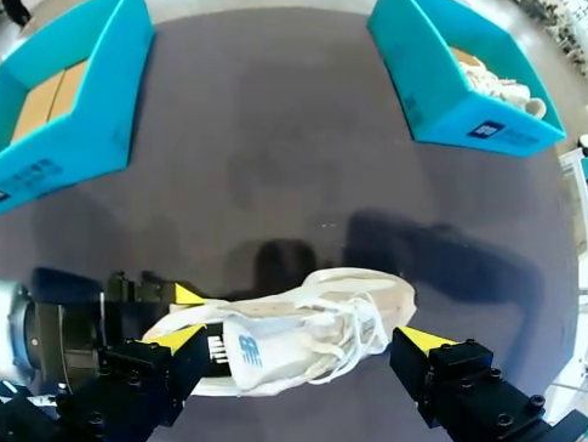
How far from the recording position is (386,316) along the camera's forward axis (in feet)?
0.74

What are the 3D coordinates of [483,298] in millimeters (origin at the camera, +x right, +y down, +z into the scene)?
(310, 122, 320)

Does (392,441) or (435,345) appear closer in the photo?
(435,345)

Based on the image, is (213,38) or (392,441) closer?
(392,441)

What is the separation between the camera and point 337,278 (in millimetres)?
266

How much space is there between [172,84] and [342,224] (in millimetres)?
323

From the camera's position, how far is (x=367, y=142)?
336mm

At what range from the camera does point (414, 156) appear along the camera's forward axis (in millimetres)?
344

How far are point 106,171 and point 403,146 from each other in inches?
16.68

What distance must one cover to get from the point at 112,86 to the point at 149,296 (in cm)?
25.3

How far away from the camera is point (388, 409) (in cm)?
26.9

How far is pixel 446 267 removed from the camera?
1.047 ft

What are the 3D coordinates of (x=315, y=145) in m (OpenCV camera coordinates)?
(0.028, -0.100, 0.324)

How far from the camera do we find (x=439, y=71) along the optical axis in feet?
0.83

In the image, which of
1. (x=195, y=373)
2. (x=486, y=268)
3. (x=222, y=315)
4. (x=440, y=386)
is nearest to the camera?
(x=440, y=386)

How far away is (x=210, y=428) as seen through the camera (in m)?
0.24

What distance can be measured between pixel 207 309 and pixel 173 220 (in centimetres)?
13.4

